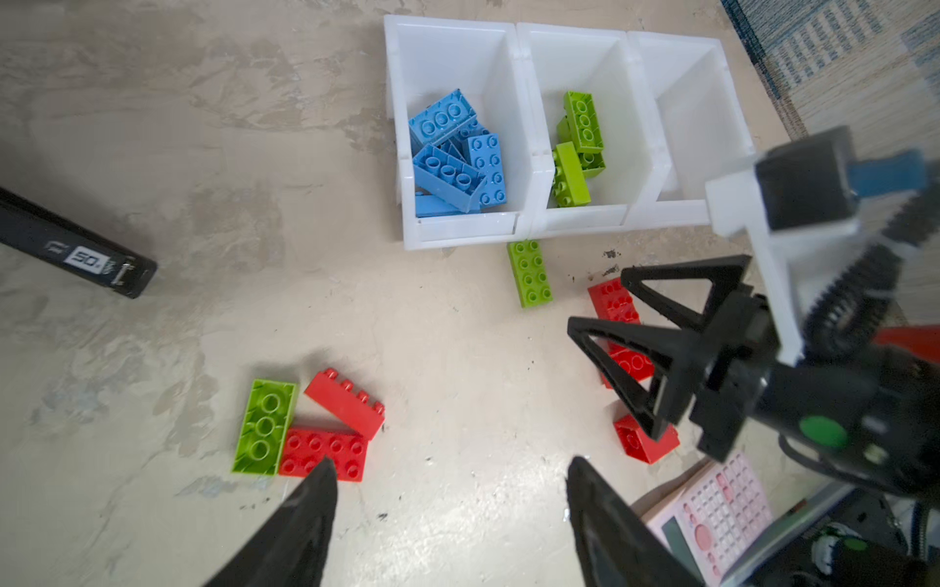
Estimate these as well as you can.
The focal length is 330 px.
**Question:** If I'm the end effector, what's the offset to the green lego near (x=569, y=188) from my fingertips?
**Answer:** right 12.4 cm / up 1.9 cm / forward 27.7 cm

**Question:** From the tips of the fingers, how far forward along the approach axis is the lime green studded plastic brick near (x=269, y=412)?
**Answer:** 12.7 cm

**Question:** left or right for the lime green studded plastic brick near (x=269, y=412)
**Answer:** left

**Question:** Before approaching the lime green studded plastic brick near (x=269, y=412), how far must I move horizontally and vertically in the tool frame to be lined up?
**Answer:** left 13.9 cm / down 11.1 cm

